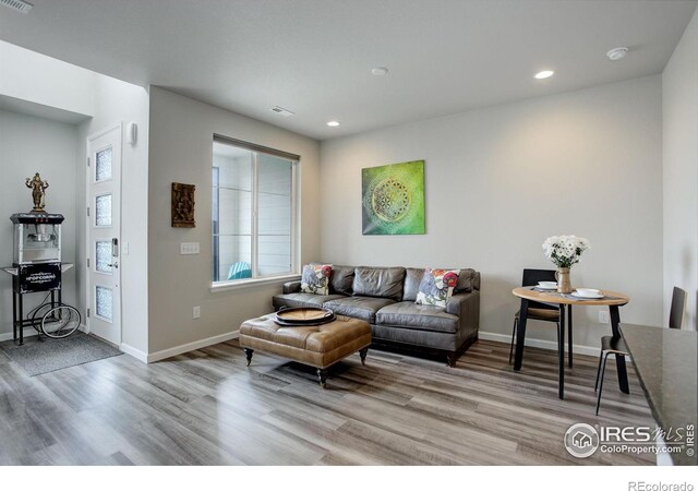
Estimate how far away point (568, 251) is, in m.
2.789
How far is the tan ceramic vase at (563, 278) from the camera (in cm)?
280.1
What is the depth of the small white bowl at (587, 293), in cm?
262.3
